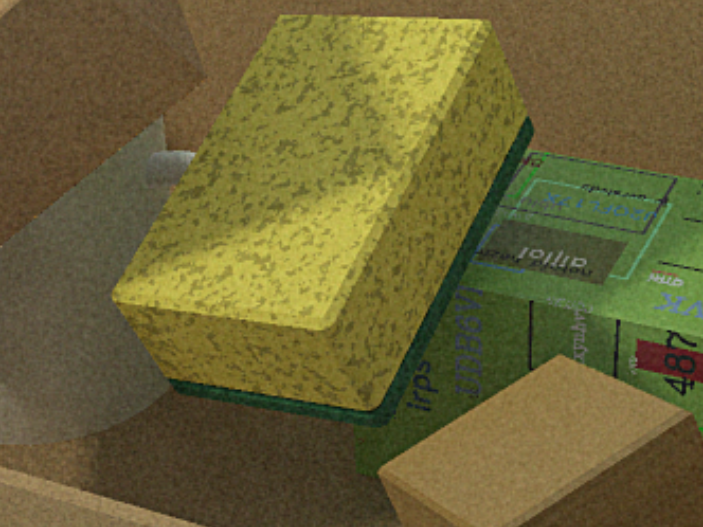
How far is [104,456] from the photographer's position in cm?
55.5

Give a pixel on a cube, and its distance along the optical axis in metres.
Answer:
(579,515), 0.374 metres

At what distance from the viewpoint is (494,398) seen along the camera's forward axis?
41.7cm

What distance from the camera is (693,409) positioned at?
19.00 inches

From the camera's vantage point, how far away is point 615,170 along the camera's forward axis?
0.54 m

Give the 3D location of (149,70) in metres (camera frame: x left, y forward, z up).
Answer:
(0.047, 0.445, 0.045)

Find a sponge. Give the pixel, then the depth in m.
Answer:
(329,214), 0.456 m

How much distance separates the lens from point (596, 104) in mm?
613

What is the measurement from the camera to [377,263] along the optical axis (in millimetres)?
448

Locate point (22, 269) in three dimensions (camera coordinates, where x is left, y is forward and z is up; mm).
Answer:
(91, 527, -2)

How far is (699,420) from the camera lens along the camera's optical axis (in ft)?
1.59

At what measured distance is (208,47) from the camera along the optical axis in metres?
0.67
